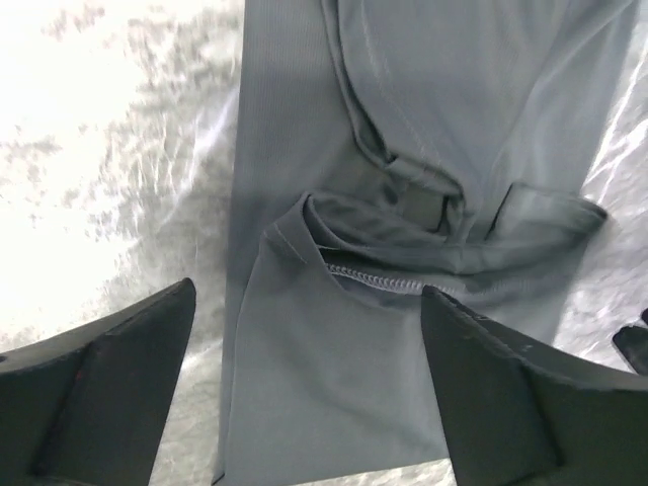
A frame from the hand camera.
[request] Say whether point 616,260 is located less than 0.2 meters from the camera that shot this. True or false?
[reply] false
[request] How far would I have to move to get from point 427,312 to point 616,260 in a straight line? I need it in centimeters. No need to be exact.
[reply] I get 25 centimeters.
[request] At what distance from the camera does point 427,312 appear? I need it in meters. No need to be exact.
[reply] It's 0.14 meters away.
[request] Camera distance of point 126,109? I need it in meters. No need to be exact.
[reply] Around 0.16 meters.
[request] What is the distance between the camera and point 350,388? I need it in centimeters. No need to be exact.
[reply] I'd say 24 centimeters.
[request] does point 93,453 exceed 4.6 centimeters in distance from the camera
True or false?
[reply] true
